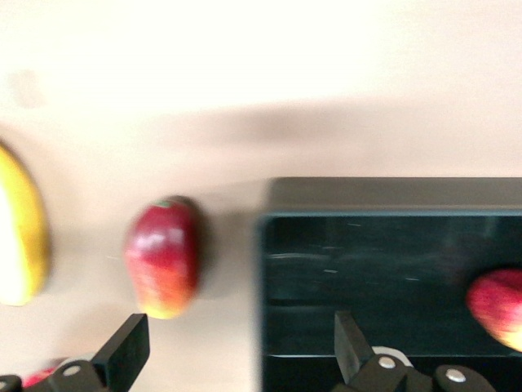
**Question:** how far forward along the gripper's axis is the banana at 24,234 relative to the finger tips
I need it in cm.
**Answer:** 12.5cm

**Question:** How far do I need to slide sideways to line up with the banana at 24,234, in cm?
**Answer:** 20.9cm left

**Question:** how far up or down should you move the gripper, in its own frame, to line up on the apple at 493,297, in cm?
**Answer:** 4.3cm down

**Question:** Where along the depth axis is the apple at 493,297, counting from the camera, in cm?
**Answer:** 29.9cm

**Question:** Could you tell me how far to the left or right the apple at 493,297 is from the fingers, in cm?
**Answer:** 23.0cm right

